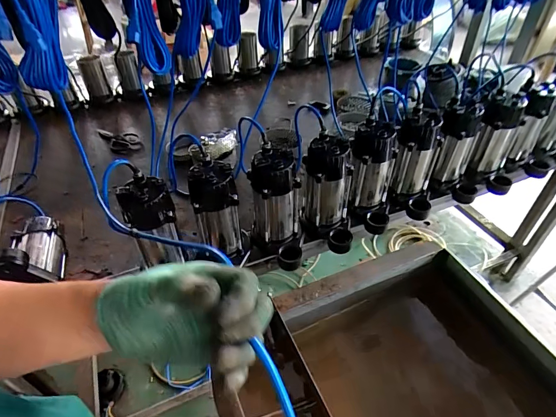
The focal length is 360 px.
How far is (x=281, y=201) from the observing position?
73.7cm

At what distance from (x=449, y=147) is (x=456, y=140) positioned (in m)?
0.024

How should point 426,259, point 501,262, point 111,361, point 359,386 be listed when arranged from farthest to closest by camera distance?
1. point 501,262
2. point 111,361
3. point 426,259
4. point 359,386

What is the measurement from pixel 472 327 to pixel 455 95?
577mm

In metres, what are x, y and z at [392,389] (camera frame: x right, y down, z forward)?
(0.240, 0.379, 0.745)

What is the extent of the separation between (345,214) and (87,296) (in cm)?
63.3

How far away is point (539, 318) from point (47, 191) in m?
1.989

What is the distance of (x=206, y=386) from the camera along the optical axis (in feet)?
3.919

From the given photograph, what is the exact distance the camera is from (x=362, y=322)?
0.834 meters

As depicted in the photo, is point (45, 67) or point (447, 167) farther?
point (447, 167)

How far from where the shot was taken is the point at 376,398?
739 mm

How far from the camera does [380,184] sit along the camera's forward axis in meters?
0.874

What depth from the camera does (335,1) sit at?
3.384 feet

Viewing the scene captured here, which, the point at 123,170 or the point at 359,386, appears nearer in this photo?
the point at 359,386

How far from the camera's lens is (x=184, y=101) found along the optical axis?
1.462 meters

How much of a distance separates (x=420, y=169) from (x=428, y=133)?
0.332ft

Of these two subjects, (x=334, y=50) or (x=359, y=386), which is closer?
(x=359, y=386)

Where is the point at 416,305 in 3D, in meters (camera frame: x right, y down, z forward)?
(0.329, 0.231, 0.843)

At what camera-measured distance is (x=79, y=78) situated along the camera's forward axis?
4.234ft

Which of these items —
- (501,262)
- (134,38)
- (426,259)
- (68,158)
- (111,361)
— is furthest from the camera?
(501,262)

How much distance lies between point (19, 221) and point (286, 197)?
2.399 feet

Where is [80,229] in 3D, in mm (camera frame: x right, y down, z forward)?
(-500, 54, 899)

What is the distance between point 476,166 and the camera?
3.293ft
